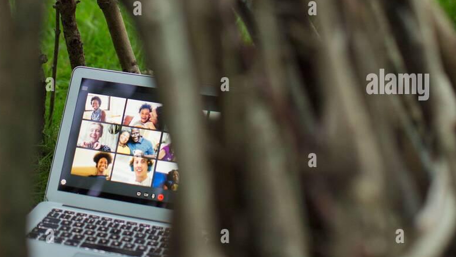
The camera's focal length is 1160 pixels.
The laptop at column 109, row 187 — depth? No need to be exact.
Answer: 1.6 m
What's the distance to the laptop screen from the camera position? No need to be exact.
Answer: 1.7 m
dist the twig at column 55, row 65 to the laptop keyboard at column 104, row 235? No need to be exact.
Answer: 0.4 m
